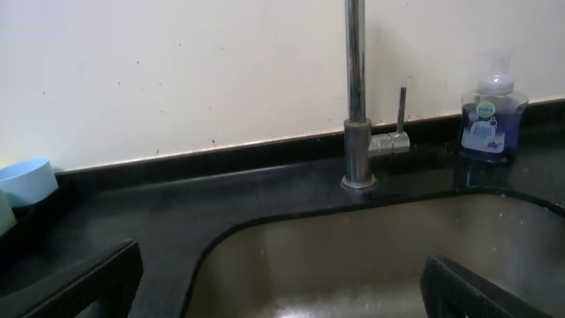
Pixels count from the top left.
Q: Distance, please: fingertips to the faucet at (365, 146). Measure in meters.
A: 0.326 m
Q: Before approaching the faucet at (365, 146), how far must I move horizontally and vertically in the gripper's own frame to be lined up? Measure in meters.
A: right: 0.110 m, then down: 0.093 m
